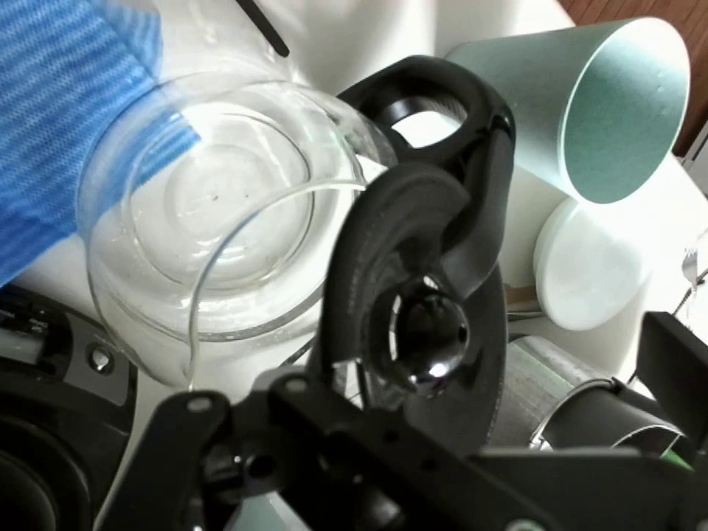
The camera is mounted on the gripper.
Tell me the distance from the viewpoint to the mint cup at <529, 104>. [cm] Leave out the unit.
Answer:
25.6
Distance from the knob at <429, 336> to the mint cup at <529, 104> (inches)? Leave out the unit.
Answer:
6.0
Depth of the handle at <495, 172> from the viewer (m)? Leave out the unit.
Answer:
0.206
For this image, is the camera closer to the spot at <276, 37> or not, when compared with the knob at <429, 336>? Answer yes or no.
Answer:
No
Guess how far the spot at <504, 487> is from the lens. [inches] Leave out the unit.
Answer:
3.0
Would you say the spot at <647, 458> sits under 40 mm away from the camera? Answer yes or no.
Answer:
No
